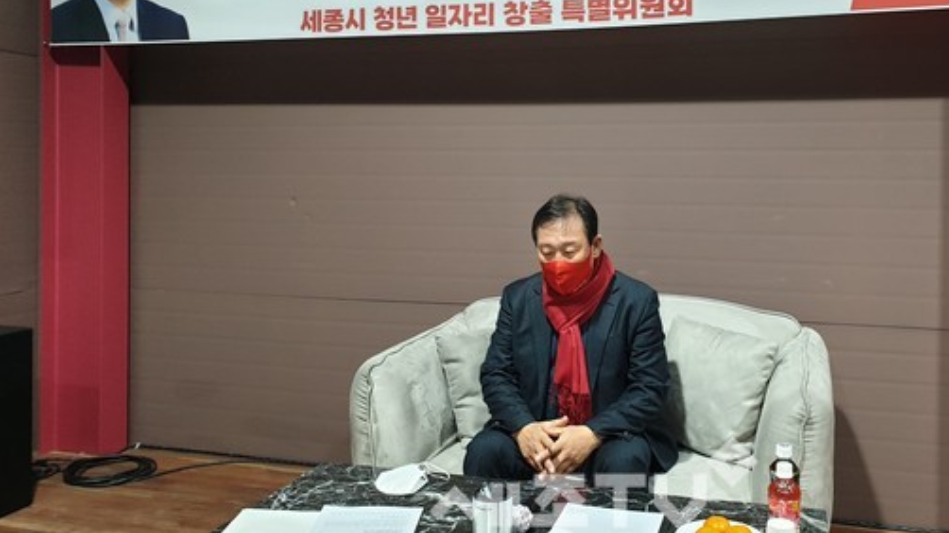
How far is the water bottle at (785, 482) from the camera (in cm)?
164.5
